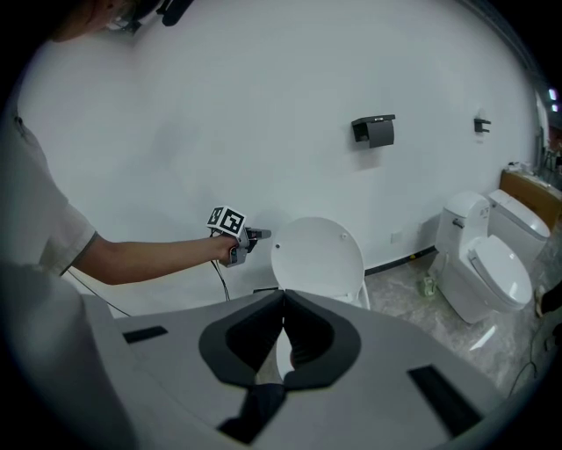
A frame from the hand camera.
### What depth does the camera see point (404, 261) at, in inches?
35 in

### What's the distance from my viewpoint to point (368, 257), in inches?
35 in

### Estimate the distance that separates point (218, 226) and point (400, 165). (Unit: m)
0.90 m

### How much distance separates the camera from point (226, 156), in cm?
61 cm

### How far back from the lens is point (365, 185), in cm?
63 cm

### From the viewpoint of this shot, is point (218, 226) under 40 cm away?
Yes

